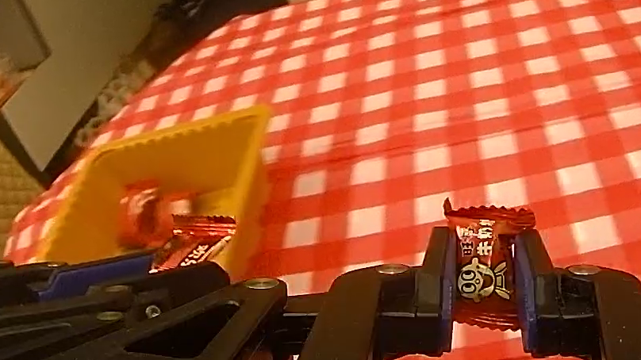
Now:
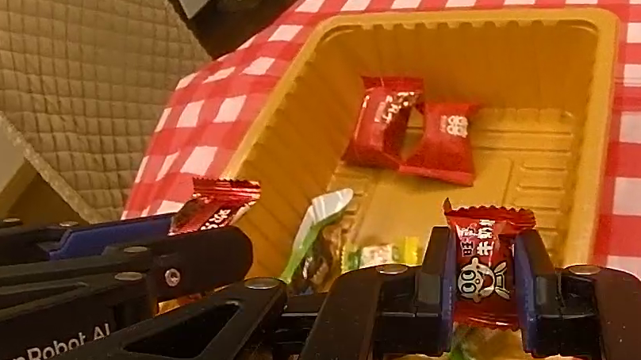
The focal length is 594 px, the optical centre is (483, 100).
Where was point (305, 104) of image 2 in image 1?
[86, 209]
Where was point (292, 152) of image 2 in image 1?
[80, 244]
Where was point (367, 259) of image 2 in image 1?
hidden
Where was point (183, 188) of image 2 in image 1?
hidden
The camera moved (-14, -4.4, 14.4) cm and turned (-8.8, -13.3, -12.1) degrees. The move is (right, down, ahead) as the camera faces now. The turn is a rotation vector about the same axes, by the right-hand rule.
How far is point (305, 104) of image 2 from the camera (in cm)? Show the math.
In image 1: (86, 209)
Lens distortion: too large to triangulate
Estimated depth ~ 38.6 cm
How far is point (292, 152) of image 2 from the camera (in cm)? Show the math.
In image 1: (80, 244)
Lens distortion: too large to triangulate
Estimated depth ~ 36.8 cm
